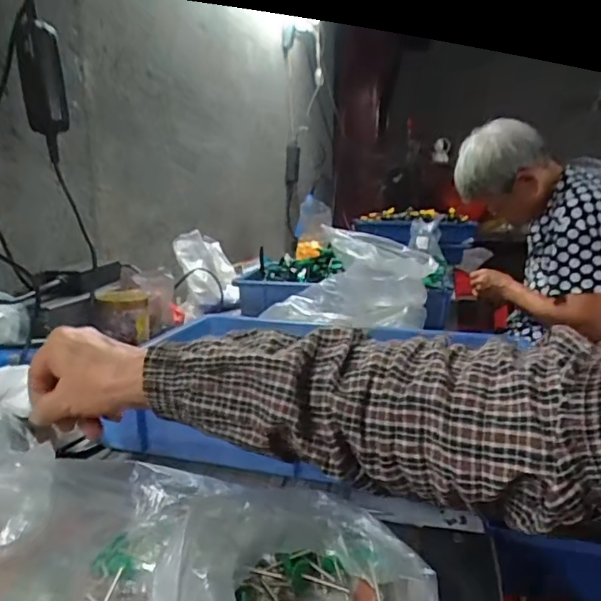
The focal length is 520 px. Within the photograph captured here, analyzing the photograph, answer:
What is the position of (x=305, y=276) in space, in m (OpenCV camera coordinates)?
(0.011, -0.051, 1.100)

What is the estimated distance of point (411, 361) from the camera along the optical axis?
313 millimetres

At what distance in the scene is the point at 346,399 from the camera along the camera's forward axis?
1.016 feet

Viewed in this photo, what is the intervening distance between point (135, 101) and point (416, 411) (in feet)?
3.54

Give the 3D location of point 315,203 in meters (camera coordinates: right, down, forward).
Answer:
(0.049, -0.314, 1.678)

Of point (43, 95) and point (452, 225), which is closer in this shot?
point (43, 95)

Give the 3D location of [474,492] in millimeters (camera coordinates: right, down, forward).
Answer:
(91, 101, 271)

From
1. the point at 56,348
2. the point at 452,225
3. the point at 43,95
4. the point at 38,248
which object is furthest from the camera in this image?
the point at 452,225

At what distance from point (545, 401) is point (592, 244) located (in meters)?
0.96

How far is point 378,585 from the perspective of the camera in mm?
314

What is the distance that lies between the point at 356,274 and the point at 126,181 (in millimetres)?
591

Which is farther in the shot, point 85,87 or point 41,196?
point 85,87

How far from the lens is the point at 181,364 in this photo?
1.143ft

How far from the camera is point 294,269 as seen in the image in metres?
1.11

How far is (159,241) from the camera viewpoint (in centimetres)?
117.9

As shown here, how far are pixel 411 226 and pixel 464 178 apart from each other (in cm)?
62.7

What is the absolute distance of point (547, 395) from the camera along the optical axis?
0.872ft

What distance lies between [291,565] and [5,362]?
452mm

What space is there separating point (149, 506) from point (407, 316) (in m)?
0.58

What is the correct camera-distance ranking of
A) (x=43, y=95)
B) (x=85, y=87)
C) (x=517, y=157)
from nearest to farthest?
(x=43, y=95) < (x=85, y=87) < (x=517, y=157)

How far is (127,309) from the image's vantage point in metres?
0.77

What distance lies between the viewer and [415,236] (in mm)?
1751

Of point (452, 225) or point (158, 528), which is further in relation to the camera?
point (452, 225)
